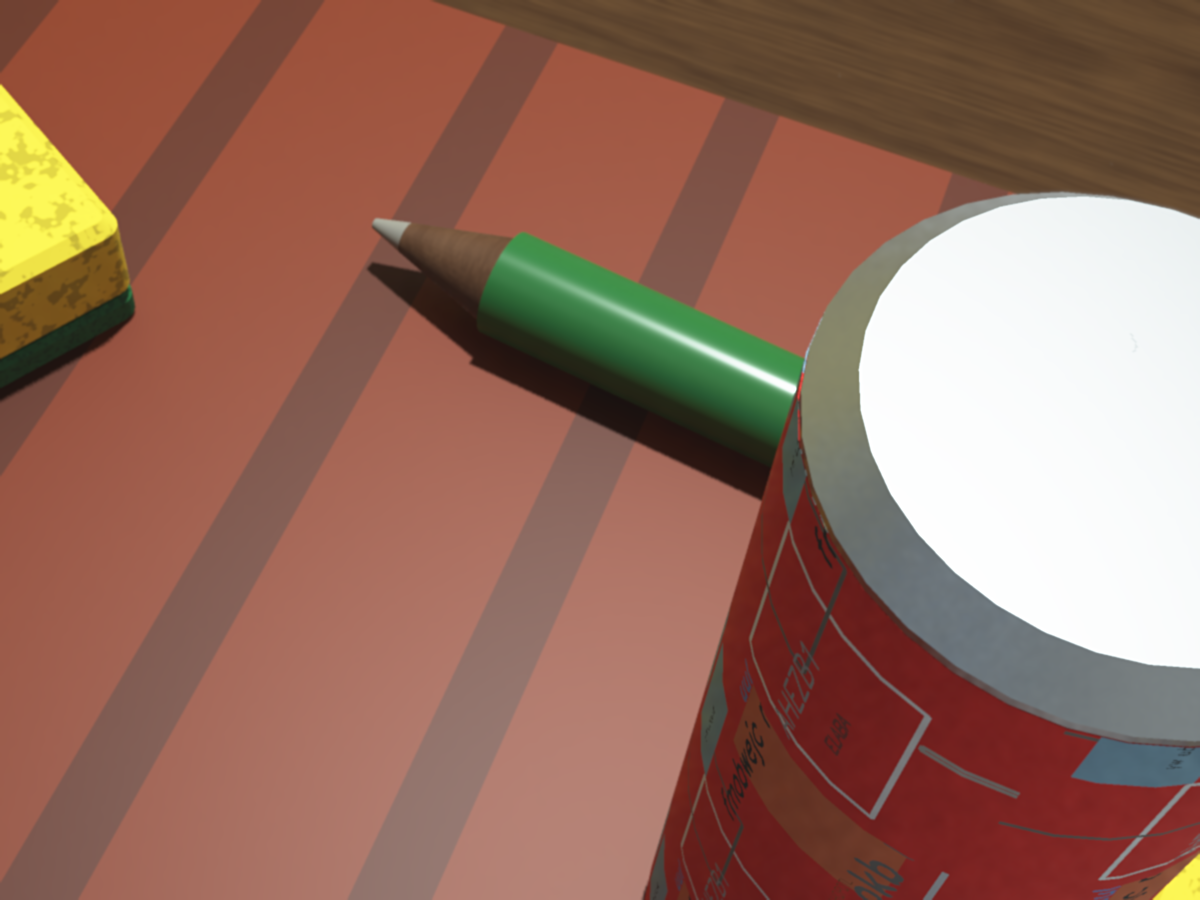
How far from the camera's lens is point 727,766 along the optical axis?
0.601 ft

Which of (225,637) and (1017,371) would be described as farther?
(225,637)

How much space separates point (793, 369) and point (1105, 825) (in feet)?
0.483

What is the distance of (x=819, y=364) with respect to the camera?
146mm

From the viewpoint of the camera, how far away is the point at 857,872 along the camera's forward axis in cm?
16.8

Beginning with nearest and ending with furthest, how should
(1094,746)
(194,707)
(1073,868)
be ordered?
1. (1094,746)
2. (1073,868)
3. (194,707)

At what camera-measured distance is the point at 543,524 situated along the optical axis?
28.8cm

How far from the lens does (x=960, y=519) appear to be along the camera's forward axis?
135 millimetres

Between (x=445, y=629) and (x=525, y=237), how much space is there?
0.068 metres

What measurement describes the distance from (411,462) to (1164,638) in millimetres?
177

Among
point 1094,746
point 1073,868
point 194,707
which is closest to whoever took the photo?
point 1094,746

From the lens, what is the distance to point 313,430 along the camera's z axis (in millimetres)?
294

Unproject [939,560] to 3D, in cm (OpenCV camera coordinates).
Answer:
(2.5, 0.8, 13.3)

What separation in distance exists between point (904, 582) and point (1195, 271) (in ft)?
0.133

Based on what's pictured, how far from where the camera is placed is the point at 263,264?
312 millimetres

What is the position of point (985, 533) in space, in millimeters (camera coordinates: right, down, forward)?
(29, 6, 135)

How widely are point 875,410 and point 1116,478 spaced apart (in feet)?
0.063

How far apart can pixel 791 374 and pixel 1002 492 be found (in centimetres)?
14.9

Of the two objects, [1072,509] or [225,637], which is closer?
[1072,509]

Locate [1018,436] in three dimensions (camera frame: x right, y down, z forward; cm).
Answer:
(3.3, -0.1, 14.0)

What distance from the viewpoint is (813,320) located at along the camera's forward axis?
12.39 inches

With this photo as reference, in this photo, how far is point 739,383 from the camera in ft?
0.933
